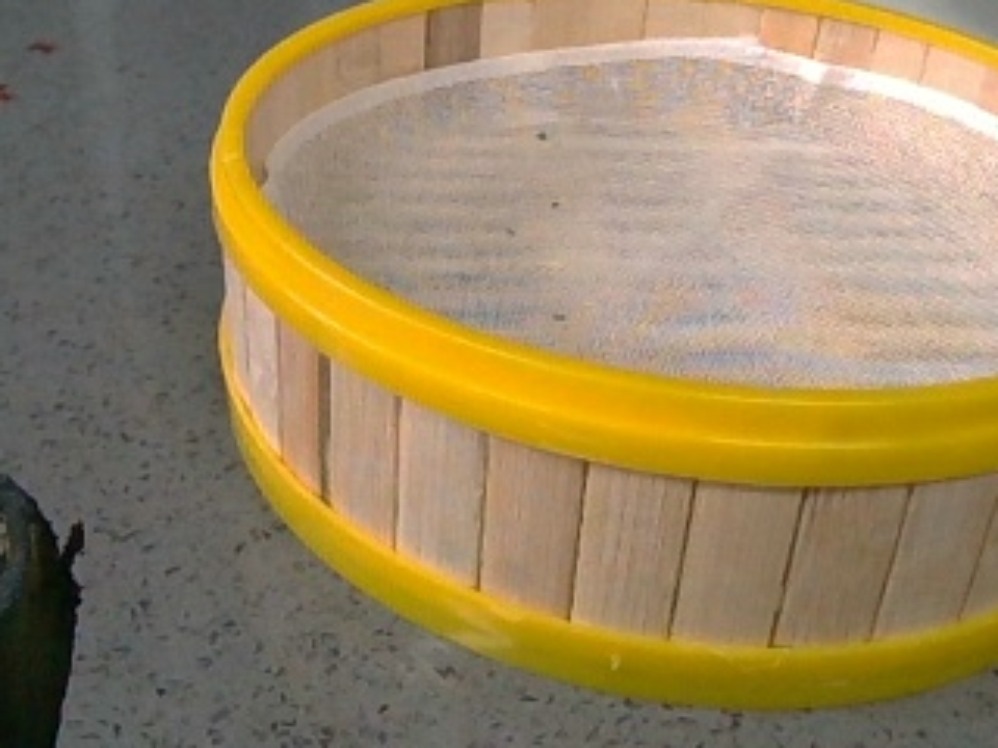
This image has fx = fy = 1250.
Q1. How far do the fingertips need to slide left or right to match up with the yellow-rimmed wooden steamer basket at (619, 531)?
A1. 1.6 cm right

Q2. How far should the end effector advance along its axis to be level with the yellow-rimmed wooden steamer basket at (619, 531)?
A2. 8.4 cm

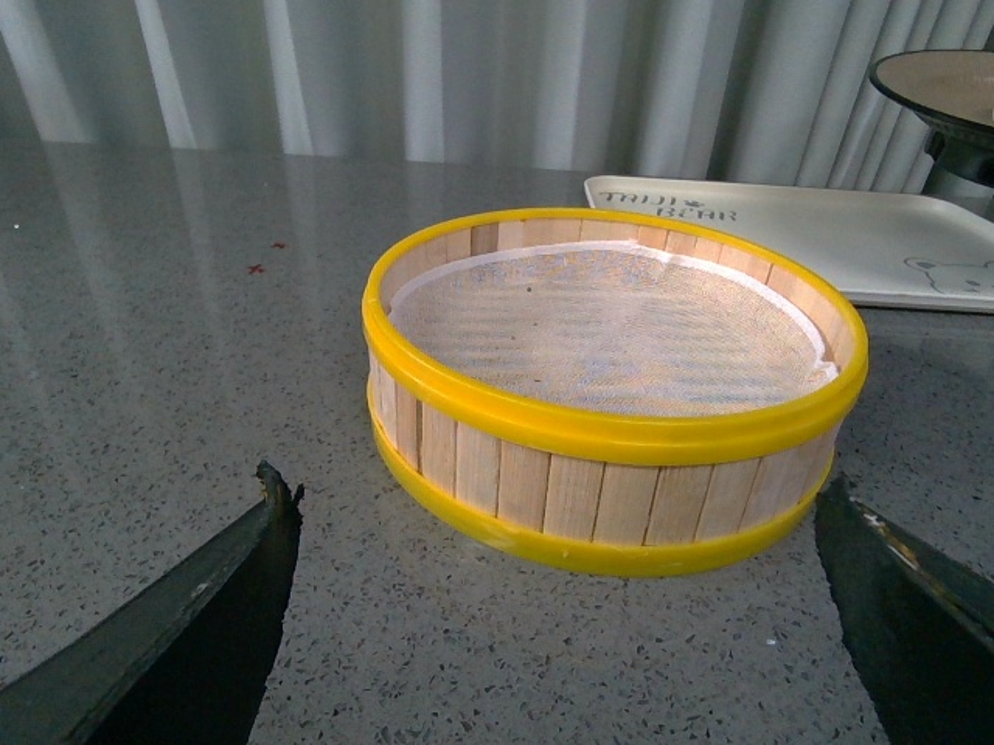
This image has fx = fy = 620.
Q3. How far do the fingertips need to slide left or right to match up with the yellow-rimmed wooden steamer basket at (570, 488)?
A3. 1.6 cm right

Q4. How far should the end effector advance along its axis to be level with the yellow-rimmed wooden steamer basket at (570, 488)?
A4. 8.2 cm

